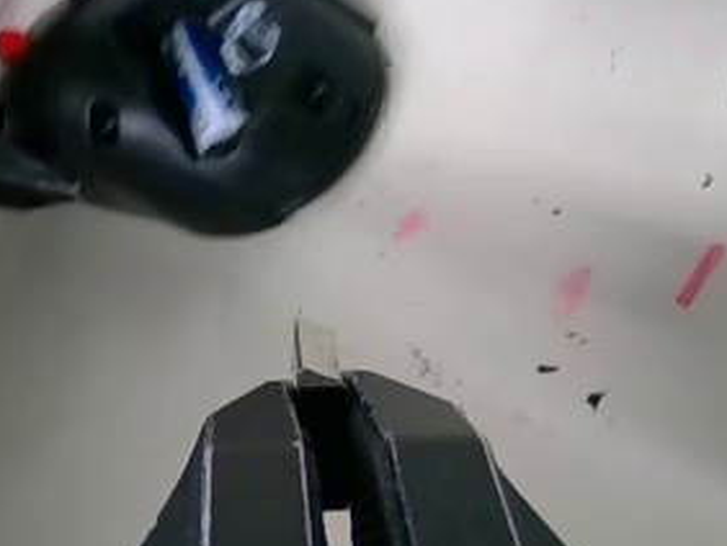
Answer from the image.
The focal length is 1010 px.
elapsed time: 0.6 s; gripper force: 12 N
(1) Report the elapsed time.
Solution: 0.6 s
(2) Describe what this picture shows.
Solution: A dark gripper points over a pale surface with pink marks and dark specks, near a blurry black object holding something blue and white.
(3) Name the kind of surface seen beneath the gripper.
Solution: A pale, marked, flat surface
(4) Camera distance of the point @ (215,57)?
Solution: 20.7 centimeters.
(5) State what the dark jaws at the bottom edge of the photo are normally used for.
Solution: They are normally used for gripping and picking up objects.
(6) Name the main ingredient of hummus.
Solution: Chickpeas
